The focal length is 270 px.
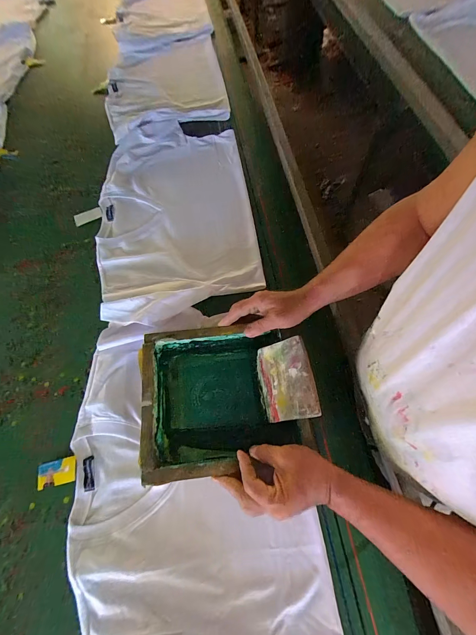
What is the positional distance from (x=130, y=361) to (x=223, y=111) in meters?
0.769

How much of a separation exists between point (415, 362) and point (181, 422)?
0.365m

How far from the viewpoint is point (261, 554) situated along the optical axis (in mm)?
405

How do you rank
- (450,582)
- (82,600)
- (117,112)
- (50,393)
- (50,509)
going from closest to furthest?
(450,582)
(82,600)
(50,509)
(50,393)
(117,112)

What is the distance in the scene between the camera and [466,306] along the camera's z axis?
0.831 ft

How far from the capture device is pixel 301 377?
43.2 centimetres

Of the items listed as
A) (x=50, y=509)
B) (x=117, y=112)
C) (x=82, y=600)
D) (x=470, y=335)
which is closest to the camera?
(x=470, y=335)

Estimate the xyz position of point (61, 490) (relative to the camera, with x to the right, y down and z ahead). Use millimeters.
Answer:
(-295, 290, 460)

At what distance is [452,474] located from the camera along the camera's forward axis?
0.287 meters

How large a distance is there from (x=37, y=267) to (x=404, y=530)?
2.634 feet

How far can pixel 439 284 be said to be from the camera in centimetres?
28.8

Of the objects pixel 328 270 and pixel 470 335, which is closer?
pixel 470 335

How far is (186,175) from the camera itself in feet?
2.399

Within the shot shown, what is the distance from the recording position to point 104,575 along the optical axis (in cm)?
39.8

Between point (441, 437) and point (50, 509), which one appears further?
point (50, 509)

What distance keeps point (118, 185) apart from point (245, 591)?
0.852 meters

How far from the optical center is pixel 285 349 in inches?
18.19

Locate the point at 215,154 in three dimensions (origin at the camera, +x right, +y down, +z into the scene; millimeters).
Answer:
(-62, -445, 753)

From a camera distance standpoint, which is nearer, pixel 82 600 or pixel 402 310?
pixel 402 310

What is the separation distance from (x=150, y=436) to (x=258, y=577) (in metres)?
0.252

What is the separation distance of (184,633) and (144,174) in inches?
34.74

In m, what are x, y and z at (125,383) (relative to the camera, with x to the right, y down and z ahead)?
(-0.209, 0.123, 0.510)

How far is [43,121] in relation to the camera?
2.916 ft
